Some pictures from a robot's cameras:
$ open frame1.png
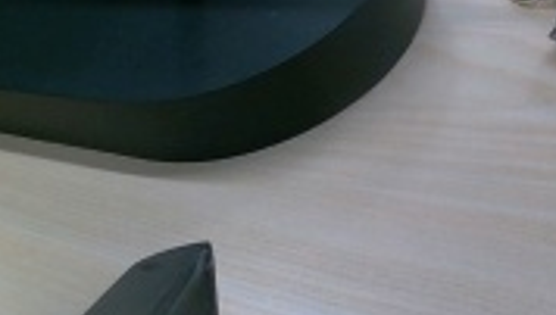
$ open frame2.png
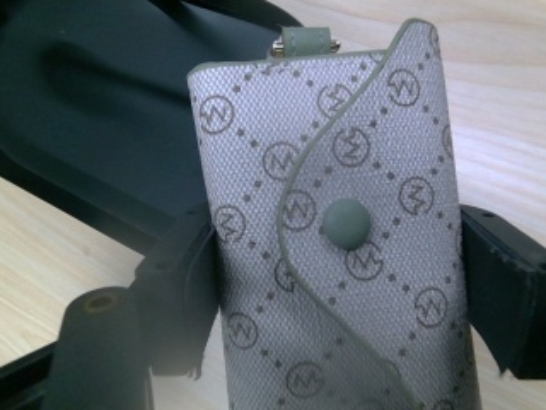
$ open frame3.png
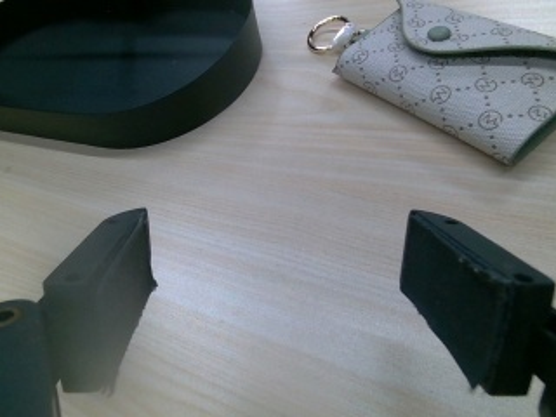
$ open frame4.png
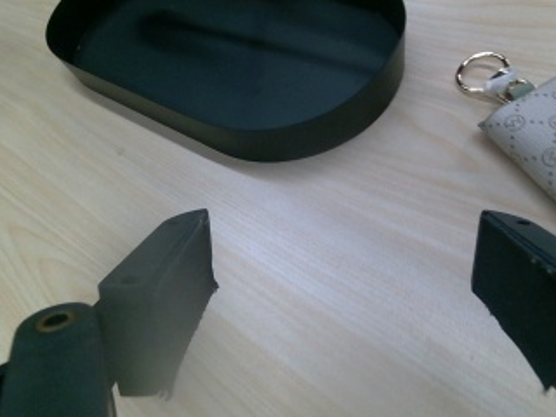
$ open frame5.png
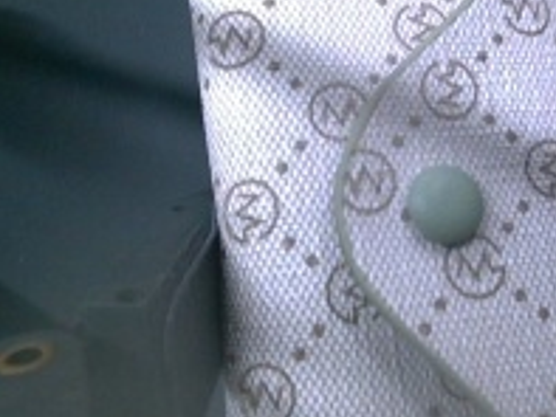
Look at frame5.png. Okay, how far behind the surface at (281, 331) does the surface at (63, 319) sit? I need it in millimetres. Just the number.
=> 99
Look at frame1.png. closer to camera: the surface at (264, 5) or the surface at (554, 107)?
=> surface at (554, 107)
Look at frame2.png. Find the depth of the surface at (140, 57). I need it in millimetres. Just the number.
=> 248
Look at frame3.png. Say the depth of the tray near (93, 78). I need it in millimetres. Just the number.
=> 278
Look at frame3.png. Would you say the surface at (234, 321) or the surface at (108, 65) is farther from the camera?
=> surface at (108, 65)
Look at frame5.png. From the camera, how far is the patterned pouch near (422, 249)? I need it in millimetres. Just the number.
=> 78
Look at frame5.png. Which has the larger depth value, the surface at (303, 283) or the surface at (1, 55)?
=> surface at (1, 55)
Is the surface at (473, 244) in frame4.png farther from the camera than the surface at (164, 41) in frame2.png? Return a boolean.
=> False
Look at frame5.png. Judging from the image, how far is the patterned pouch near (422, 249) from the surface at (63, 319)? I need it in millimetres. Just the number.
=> 130
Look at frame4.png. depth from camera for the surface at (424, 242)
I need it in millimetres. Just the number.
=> 175
